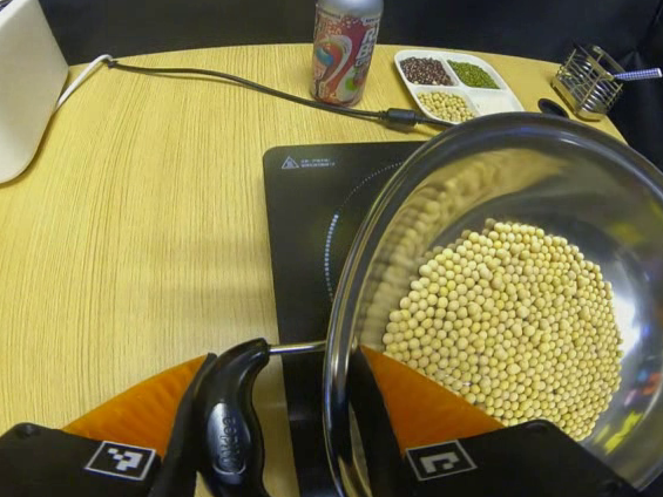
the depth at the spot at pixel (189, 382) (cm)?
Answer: 12.0 cm
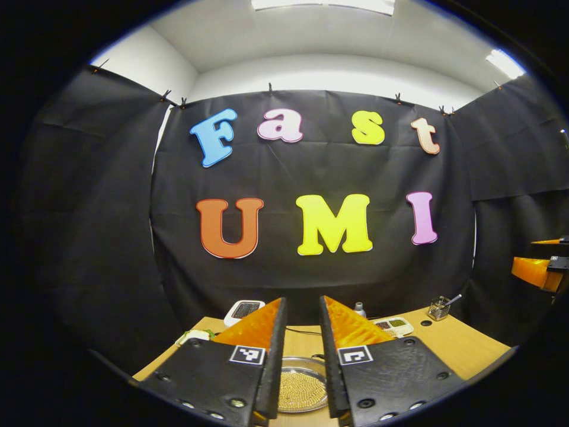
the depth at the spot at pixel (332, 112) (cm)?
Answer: 80.6 cm
